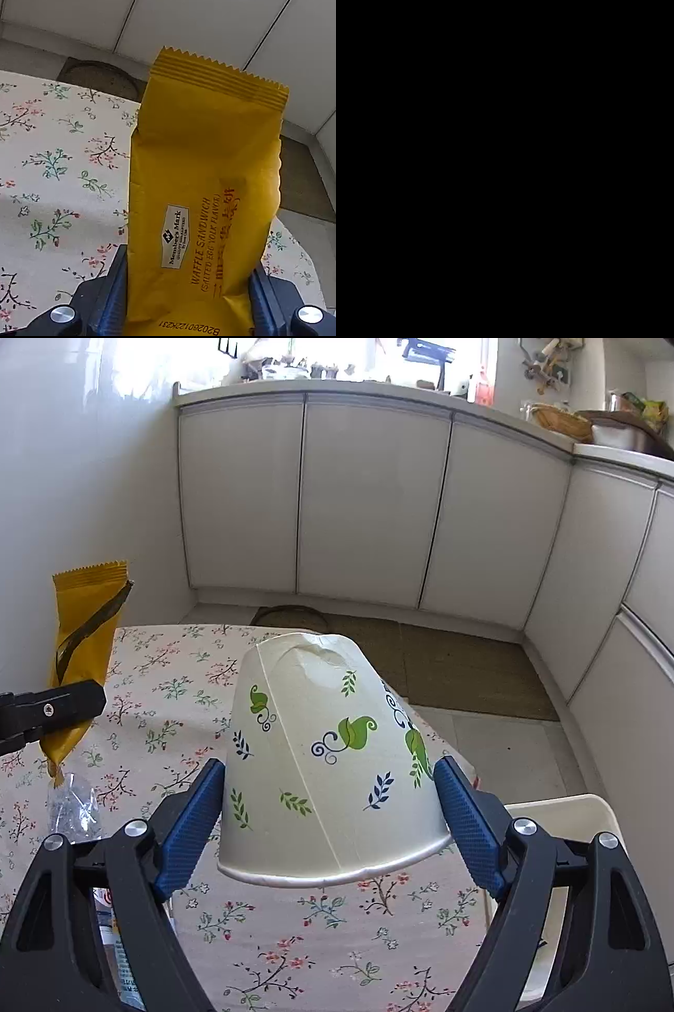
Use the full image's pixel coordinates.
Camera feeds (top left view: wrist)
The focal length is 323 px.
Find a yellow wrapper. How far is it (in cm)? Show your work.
Location: (202, 211)
Opposite edges: (128, 215), (270, 225)
Size in pixels = √((270 - 128)² + (225 - 215)²) = 142 px
Actual size ≈ 4.6 cm
Depth = focal length · actual size / size in pixels = 323 · 4.6 / 142 = 10.5 cm
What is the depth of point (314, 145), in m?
1.212
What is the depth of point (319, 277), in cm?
79.9
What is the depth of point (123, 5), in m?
0.813
